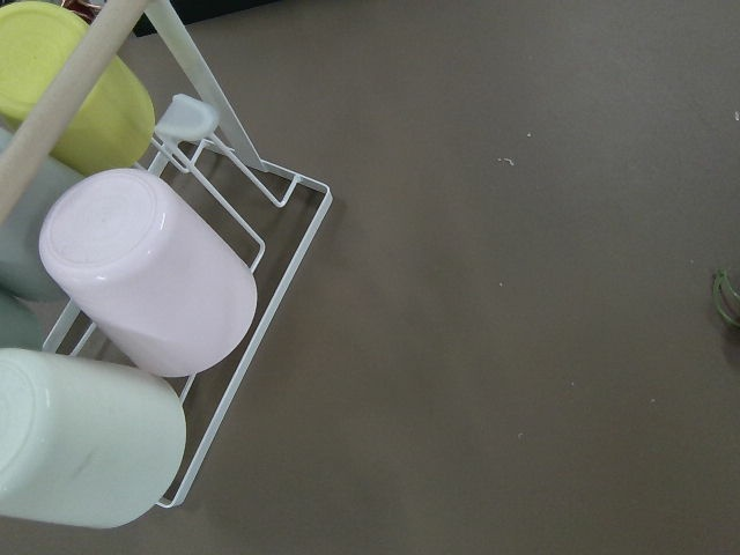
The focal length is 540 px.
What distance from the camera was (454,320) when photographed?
0.353m

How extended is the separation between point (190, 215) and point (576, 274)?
0.249 metres

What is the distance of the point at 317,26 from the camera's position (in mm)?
432

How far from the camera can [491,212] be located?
0.373m

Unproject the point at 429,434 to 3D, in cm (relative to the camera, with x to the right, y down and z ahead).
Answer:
(3.7, 9.5, 33.3)

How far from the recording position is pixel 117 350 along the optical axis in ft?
1.181

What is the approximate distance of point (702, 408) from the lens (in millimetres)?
326

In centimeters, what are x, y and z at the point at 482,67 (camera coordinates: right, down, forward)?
(8.5, -16.2, 40.8)

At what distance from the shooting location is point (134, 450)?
0.227m

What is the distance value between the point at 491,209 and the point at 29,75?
27.6 centimetres

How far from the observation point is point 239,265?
0.272m

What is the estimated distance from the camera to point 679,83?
1.287 ft

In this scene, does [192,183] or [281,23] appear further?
[281,23]

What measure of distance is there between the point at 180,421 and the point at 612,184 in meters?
0.313

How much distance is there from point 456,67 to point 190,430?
1.056ft

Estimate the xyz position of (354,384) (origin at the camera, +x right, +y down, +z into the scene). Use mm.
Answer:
(-10, 67, 345)

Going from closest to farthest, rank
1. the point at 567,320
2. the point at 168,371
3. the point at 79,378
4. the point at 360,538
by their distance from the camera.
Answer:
the point at 79,378 → the point at 168,371 → the point at 360,538 → the point at 567,320

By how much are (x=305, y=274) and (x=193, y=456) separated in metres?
0.136

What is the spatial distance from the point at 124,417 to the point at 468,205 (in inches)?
10.00

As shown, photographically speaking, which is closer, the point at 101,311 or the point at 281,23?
the point at 101,311

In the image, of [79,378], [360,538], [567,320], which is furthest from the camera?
[567,320]

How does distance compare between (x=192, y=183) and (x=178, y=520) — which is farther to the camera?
(x=192, y=183)

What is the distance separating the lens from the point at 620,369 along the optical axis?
0.336 metres
